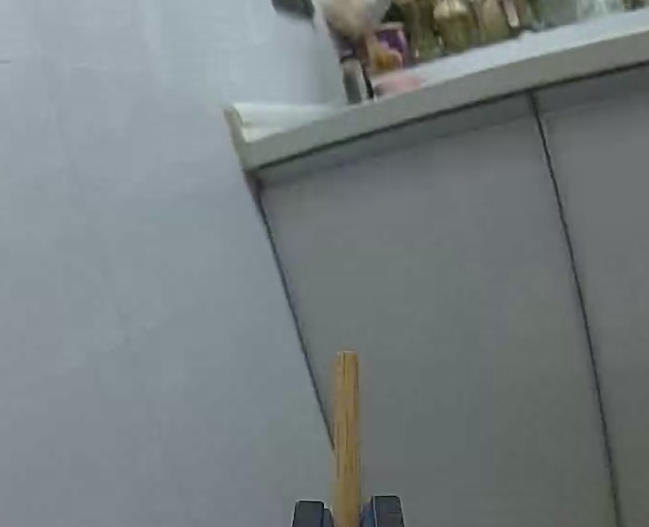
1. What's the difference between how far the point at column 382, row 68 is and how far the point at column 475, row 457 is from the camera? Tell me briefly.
About 49.6 centimeters further away.
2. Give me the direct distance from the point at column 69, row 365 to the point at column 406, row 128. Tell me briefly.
Straight line: 53.9 centimeters.
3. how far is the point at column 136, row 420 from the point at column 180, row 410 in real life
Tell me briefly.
Roughly 7.3 centimeters in a straight line.
